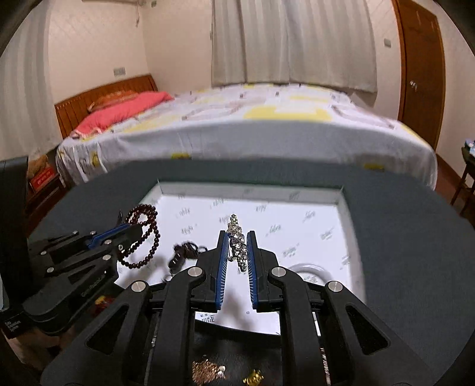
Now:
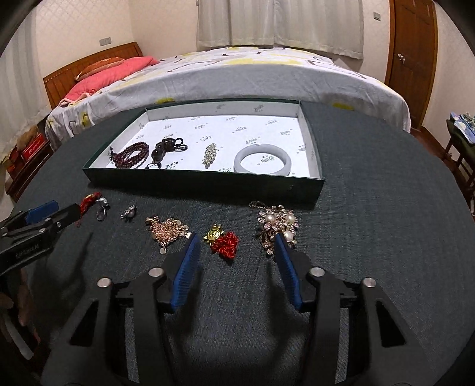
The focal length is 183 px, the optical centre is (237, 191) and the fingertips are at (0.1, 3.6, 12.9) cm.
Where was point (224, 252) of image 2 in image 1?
out of view
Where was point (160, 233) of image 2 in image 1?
[195, 374]
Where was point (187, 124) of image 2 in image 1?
[209, 212]
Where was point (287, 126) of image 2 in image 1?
[327, 222]
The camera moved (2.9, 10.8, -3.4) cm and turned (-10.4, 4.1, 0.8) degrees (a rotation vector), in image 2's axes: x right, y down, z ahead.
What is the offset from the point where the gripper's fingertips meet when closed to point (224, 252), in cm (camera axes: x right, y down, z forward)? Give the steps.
Same point in image 1: out of view, so can't triangulate
Depth: about 14.1 cm
Right of the camera: about -1.0 cm
Down from the camera: about 4.9 cm
From the fingertips = (right, down, depth) - fingertips = (-1.0, 4.9, 14.1) - (0.1, 3.6, 12.9) = (-1.1, 1.3, 1.2) cm
Between the fingers? maybe
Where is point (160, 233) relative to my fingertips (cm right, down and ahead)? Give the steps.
Same point in image 1: (195, 374)
Lens distortion: too large to triangulate
Depth: about 15.9 cm
Right of the camera: about -7.3 cm
Down from the camera: about 4.0 cm
From the fingertips = (right, down, depth) - fingertips = (-7.3, 4.0, 15.9) - (0.1, 3.6, 12.9) = (-7.4, 0.4, 3.0) cm
Between the fingers? no
